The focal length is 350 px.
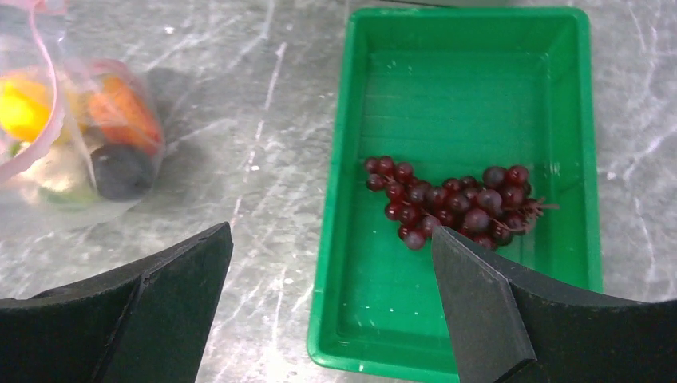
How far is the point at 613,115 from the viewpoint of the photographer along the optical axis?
1.246 feet

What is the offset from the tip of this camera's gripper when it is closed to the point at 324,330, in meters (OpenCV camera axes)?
(-0.013, 0.113, 0.174)

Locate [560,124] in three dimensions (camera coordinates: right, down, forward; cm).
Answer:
(22.6, -6.9, 36.0)

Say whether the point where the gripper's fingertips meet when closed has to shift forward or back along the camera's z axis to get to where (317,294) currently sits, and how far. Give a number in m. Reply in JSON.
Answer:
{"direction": "forward", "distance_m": 0.170}

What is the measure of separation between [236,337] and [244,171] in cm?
19.3

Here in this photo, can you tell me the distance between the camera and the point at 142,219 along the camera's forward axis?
432mm

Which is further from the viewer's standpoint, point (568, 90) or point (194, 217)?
point (194, 217)

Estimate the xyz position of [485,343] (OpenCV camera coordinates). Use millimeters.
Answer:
(38, 42, 93)

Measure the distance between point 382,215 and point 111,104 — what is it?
30.5 centimetres

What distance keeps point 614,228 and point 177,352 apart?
0.412 metres

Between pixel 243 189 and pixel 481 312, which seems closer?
pixel 481 312

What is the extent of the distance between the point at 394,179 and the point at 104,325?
1.041ft

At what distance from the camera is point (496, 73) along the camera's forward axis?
1.339ft

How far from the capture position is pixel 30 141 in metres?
0.306

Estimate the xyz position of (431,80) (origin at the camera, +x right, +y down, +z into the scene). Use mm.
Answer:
(105, -132, 418)

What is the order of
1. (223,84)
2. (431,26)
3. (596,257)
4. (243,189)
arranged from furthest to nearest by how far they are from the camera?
(223,84) > (243,189) > (431,26) > (596,257)

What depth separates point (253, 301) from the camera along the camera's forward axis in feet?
1.275

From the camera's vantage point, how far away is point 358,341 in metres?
0.355

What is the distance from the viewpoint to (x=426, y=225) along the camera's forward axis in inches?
12.62

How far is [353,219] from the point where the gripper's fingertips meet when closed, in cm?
24.2

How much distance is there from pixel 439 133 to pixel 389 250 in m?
0.147

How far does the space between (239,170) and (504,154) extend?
12.26 inches

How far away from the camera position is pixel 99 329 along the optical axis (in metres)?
0.070

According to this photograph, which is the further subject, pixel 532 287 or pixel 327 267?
pixel 327 267

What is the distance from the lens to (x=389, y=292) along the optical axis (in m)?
0.369

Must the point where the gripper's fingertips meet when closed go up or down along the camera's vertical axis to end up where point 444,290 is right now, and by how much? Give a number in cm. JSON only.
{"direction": "down", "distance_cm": 1.9}

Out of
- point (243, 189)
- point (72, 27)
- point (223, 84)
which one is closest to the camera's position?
point (243, 189)
